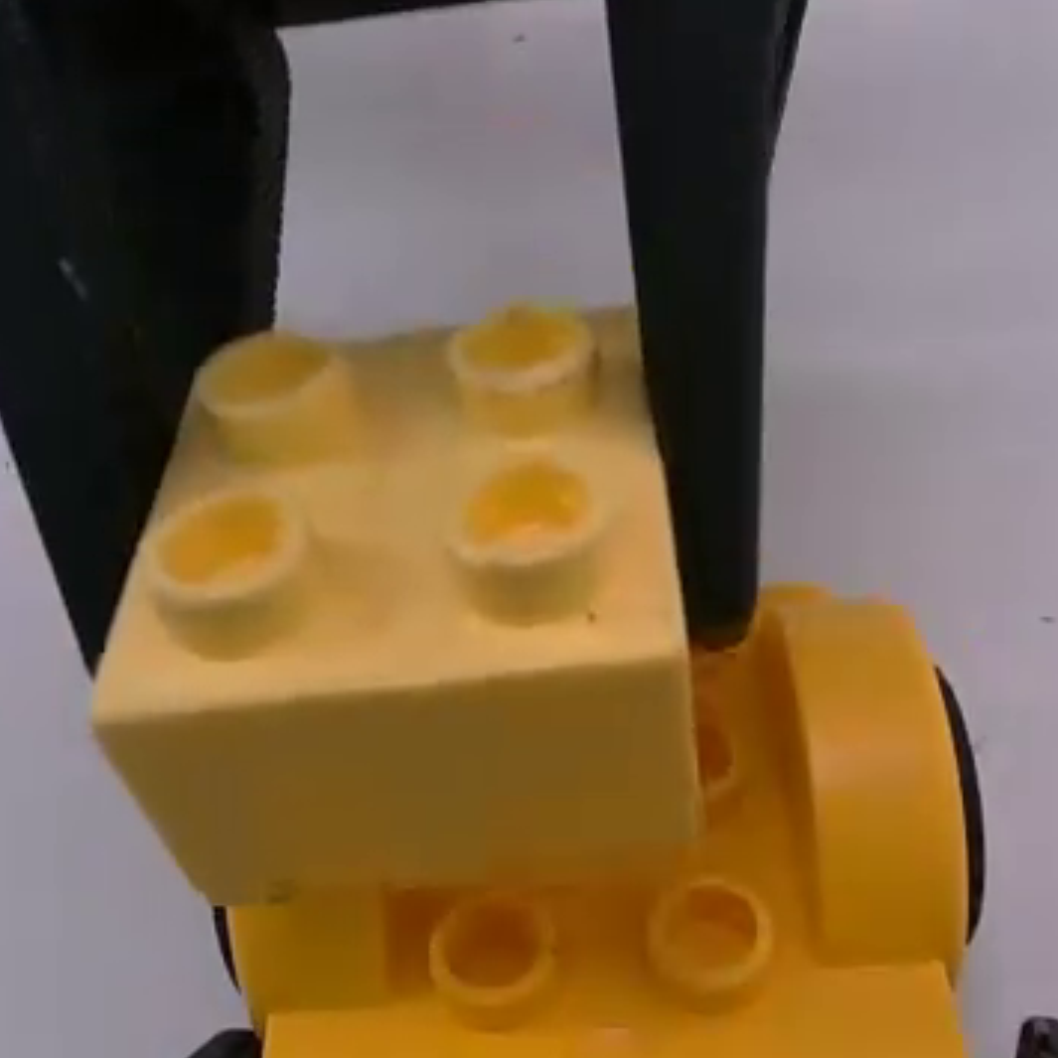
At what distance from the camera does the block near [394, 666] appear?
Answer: The camera is 6.5cm from the block near [394, 666].
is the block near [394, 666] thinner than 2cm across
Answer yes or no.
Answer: no
